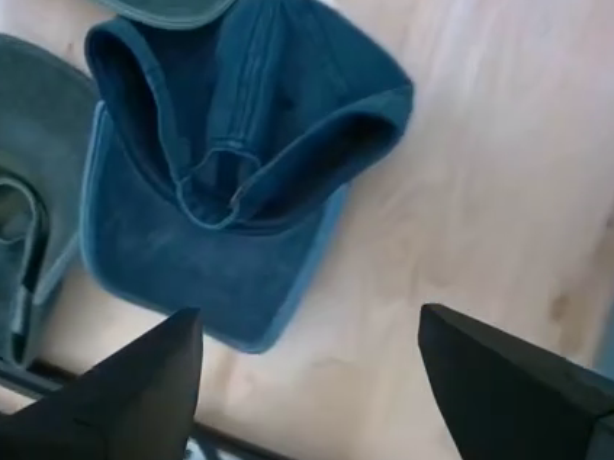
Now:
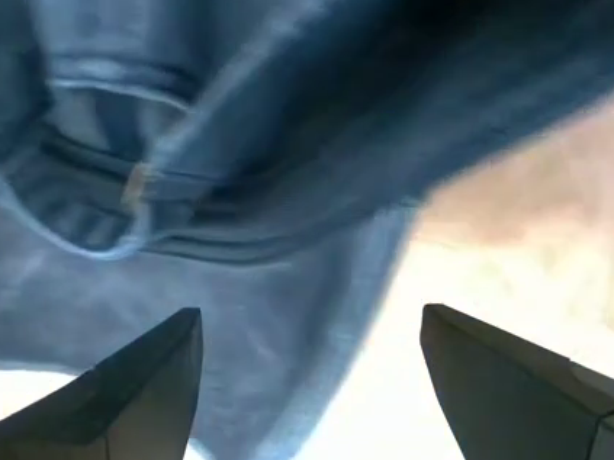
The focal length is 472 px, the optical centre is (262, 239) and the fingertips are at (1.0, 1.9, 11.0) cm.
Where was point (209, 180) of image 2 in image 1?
[265, 198]
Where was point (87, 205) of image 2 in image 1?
[205, 206]
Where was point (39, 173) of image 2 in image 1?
[188, 189]
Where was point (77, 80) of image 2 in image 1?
[223, 147]
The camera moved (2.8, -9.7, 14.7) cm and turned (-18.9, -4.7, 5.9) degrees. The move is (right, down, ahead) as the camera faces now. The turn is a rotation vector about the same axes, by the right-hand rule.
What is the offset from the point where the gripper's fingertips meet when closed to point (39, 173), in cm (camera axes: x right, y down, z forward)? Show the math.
Match in image 1: (188, 189)
Lens distortion: small
Without the rotation = (188, 189) rotated by (18.9, 4.7, -5.9) degrees = (209, 28)
Parallax in x = 209 - 39 = 170 px
Pixels from centre = 209 - 262 = -53 px
Depth = (focal length · move right - pixels from centre · move ahead) / parallax = (472 · 2.8 - (-53) · 14.7) / 170 = (1321.6 - (-779.1)) / 170 = 2100.7 / 170 = 12.4 cm
Right of the camera = (x - centre x) · depth / focal length = (39 - 262) · 12.4 / 472 = -5.9 cm
Down from the camera = (y - centre y) · depth / focal length = (173 - 239) · 12.4 / 472 = -1.7 cm
Offset = (right, down, depth) - fingertips = (-5.9, -1.7, 12.4) - (1.0, 1.9, 11.0) = (-6.9, -3.6, 1.4) cm
Would closing now pinch that exact spot? no
